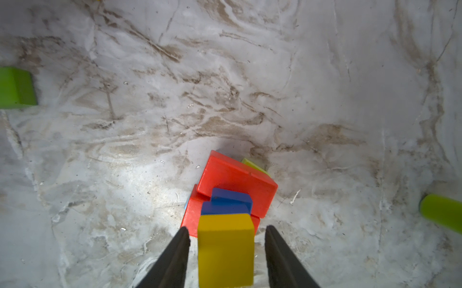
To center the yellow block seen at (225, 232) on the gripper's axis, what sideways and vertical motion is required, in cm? left by 0.0 / up by 1.3
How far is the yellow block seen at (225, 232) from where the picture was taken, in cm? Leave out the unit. 8.1
